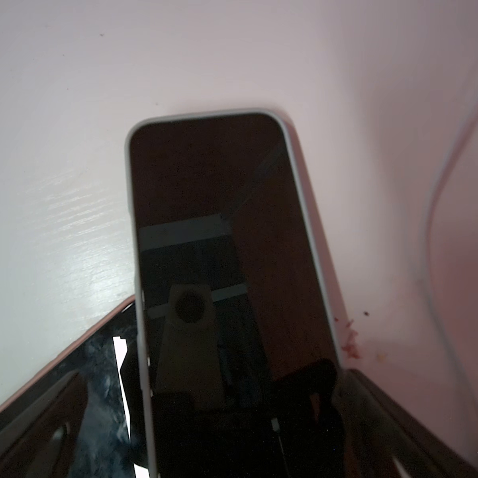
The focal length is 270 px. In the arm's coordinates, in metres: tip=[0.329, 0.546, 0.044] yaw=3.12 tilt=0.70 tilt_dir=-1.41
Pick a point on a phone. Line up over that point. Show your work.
Phone: at (236, 342)
Going straight down, the gripper lands at: (215, 374)
Offset right in the picture ≈ 0.008 m
Offset up in the picture ≈ 0.012 m
Picture right, in the arm's axes = (cos(yaw), sin(yaw)) = (cos(3.12), sin(3.12)) = (-1.000, 0.022)
Picture up, in the arm's axes = (-sin(yaw), cos(yaw)) = (-0.022, -1.000)
Move = offset right × picture right + offset up × picture up = 0.008 × (-1.000, 0.022) + 0.012 × (-0.022, -1.000) = (-0.008, -0.012) m
Target = tip + move = (0.329, 0.546) + (-0.008, -0.012) = (0.321, 0.534) m
Length of the move = √((-0.008)² + (-0.012)²) = 0.014 m
Already lined up (within 0.02 m)? 0.014 < 0.02, so yes
